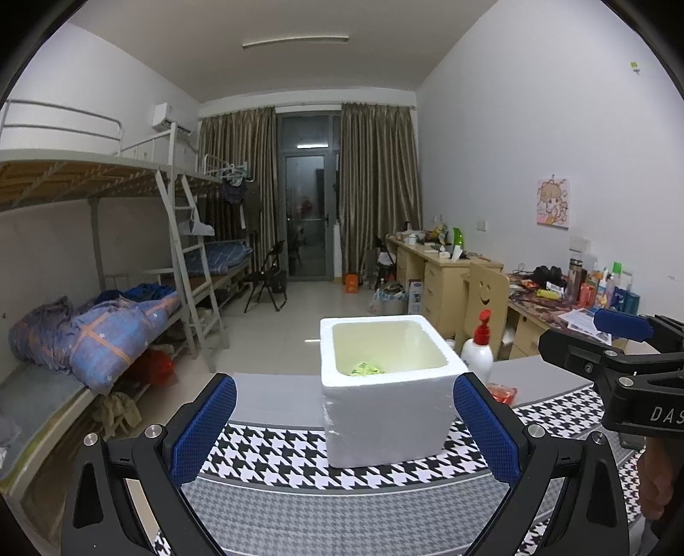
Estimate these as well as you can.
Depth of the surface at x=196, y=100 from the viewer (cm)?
approximately 274.4cm

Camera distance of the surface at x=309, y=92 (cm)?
approximately 303.6cm

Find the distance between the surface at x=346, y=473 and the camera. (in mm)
approximately 311mm

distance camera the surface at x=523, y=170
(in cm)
approximately 138.3cm

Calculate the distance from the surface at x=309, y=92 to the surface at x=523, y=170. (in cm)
approximately 326.0cm

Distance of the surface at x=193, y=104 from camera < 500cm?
yes

